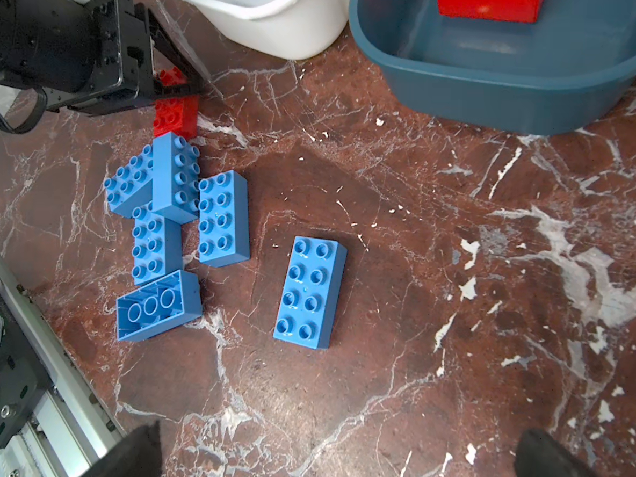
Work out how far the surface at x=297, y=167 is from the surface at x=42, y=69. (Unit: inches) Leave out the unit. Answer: 6.8
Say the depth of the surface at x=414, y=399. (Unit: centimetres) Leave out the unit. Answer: 20.8
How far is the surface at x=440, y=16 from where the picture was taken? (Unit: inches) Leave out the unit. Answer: 10.2
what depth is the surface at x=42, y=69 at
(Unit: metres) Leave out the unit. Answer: 0.237
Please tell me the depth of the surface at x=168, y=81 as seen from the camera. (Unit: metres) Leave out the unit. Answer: 0.343
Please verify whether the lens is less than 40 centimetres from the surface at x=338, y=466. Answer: yep
